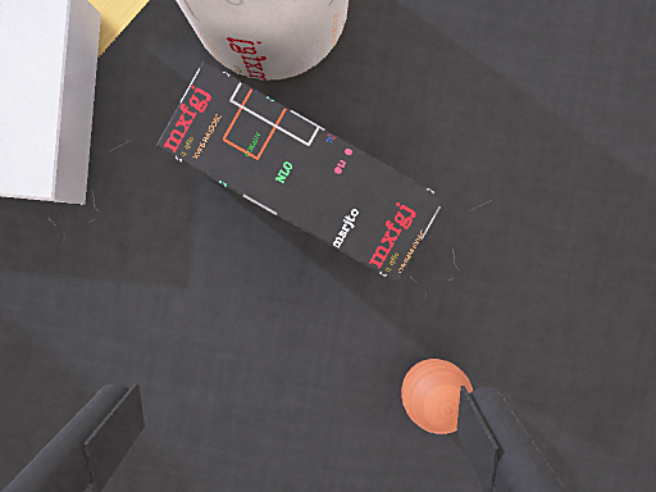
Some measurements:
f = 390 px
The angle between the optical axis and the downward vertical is 2 deg.
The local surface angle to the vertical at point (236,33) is 0 deg.
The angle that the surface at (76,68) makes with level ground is 90 deg.
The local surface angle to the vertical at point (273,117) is 90 deg.
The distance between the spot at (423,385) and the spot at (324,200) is 9.0 cm.
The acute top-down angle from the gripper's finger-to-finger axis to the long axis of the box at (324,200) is 29 deg.
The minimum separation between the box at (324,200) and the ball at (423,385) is 4.4 cm.
